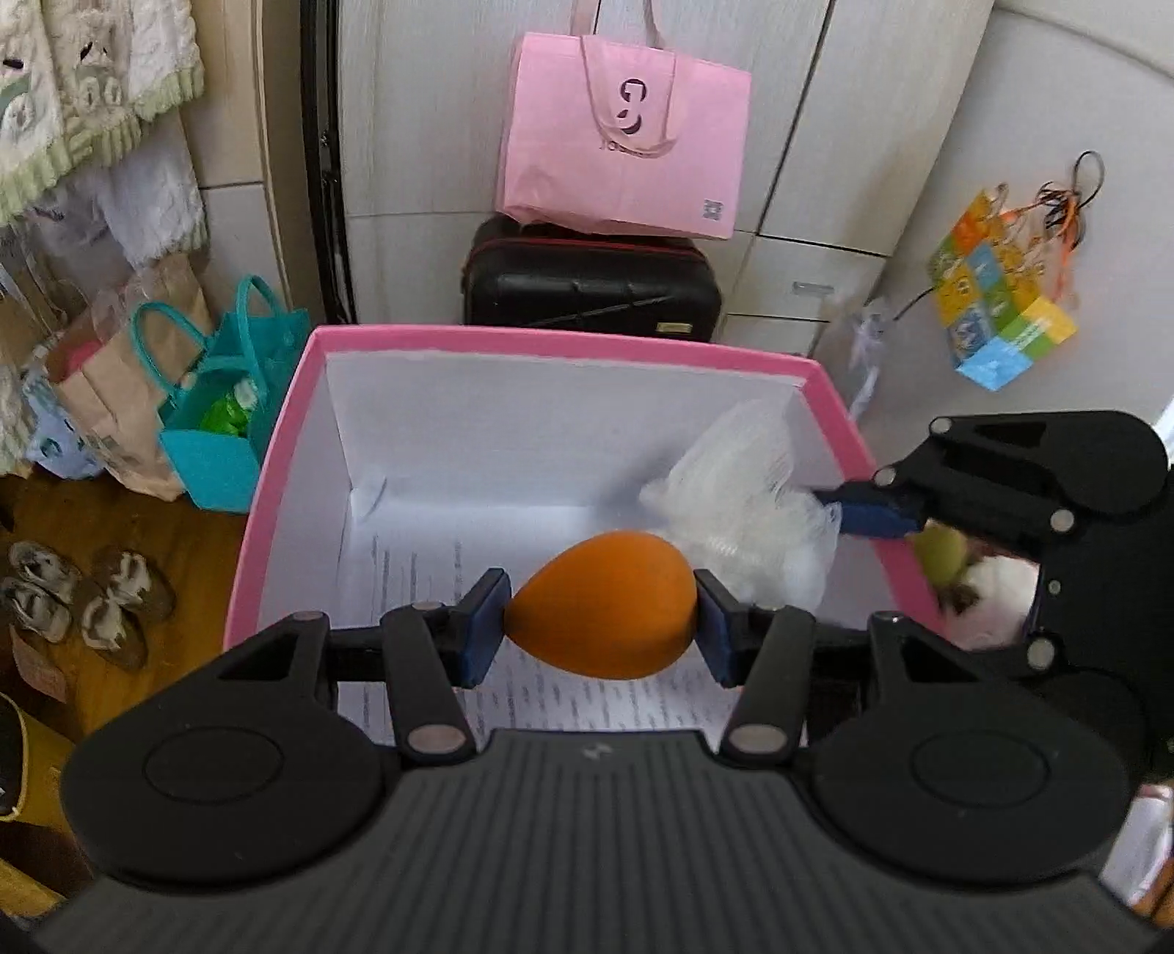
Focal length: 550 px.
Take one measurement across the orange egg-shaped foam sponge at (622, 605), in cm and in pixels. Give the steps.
Actual size: about 4.7 cm
Opposite edges: (508, 605), (696, 605)
Size in the image = 696 - 508 = 188 px
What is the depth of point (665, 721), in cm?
21.5
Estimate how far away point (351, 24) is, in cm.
50.8
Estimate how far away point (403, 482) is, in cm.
24.9
